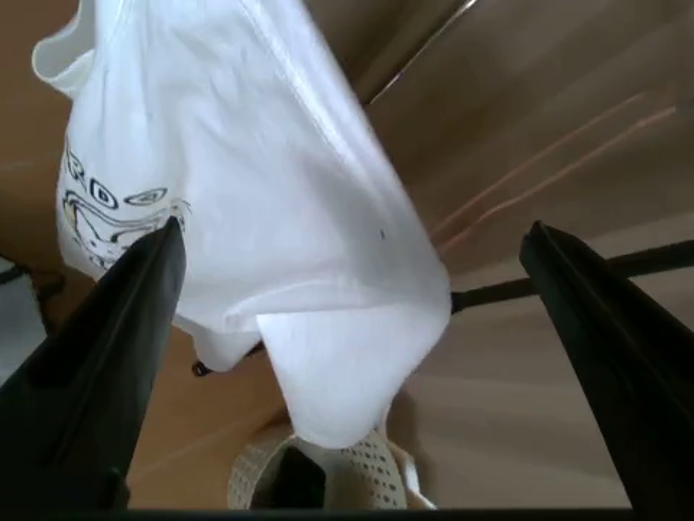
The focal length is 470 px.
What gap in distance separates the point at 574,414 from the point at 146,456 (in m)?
0.952

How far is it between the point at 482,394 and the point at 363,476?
404 millimetres

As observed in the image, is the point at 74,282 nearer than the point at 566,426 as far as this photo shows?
No

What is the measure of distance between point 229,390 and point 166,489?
277 millimetres

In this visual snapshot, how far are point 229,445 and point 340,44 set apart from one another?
1.018 metres

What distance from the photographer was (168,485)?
3.655ft

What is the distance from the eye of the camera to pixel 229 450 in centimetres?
119.3

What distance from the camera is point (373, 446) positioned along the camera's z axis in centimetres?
108.7

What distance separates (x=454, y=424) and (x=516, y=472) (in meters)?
0.165

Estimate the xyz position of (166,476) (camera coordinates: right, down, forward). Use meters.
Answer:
(-0.445, 0.534, 1.116)

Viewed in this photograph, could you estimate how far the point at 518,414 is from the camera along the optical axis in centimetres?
87.9

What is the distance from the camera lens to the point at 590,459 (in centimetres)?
76.9

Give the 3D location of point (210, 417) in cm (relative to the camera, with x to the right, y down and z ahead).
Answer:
(-35.6, 40.9, 118.9)

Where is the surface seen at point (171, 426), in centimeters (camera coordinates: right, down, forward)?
(-44.3, 41.8, 114.4)

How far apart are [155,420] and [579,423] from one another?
93.6cm

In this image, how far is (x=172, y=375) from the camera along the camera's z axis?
45.95 inches

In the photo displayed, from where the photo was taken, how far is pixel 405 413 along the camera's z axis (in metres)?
1.241

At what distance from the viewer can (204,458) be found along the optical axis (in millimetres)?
1163

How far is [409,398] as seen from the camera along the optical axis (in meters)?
1.195
